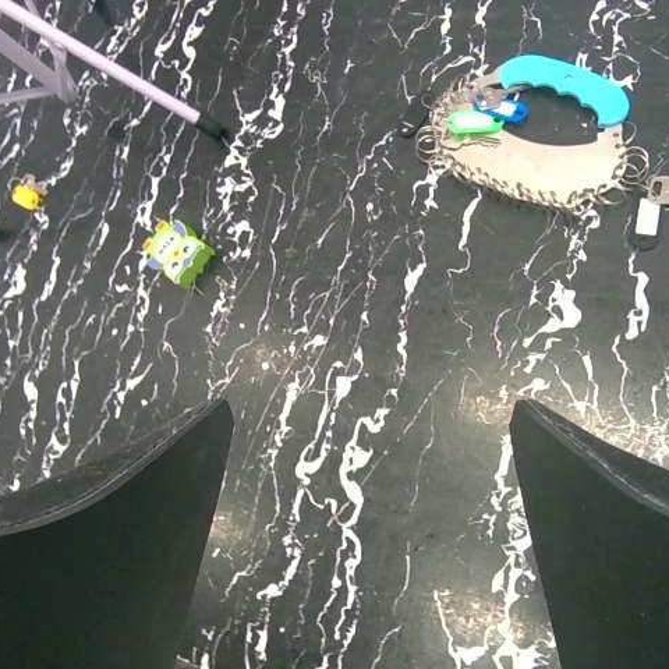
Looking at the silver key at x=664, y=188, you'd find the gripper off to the left in this shot.
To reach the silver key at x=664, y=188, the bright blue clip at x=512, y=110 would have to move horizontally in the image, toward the right.
